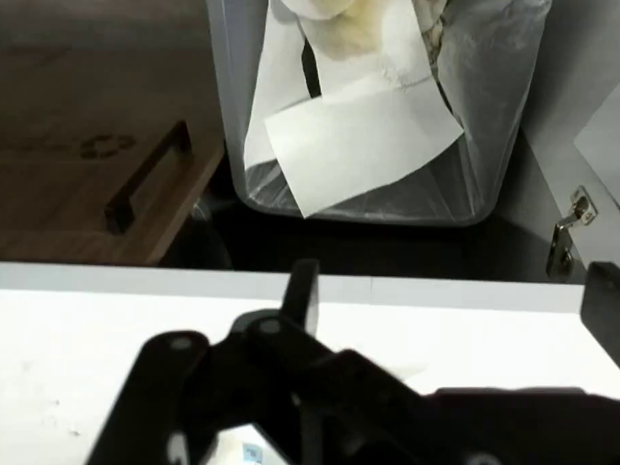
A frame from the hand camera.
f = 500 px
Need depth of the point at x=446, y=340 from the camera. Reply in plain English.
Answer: It's about 43.7 cm away.
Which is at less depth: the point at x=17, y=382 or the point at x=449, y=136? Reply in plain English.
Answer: The point at x=17, y=382 is closer to the camera.
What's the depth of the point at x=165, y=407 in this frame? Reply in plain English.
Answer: Around 9.2 cm.
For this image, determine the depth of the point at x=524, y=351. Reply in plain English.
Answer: Depth: 43.1 cm.
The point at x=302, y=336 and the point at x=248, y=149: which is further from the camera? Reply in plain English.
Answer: The farther one is the point at x=248, y=149.
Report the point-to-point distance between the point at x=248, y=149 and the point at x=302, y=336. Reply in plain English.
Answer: About 63.8 cm apart.
